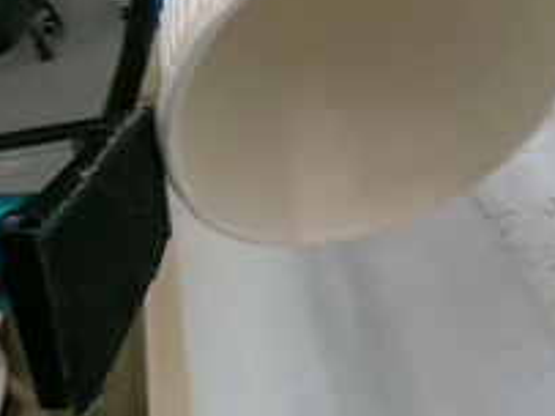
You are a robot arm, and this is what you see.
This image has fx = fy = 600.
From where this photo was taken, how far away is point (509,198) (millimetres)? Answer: Depth: 270 mm.
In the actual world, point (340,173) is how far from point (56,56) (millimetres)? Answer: Just about 1948 mm.
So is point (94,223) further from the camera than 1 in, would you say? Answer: yes
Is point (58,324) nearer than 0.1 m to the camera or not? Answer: yes
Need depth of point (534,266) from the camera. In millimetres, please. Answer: I'd say 239 mm.
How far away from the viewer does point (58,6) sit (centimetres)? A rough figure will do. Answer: Depth: 220 cm.
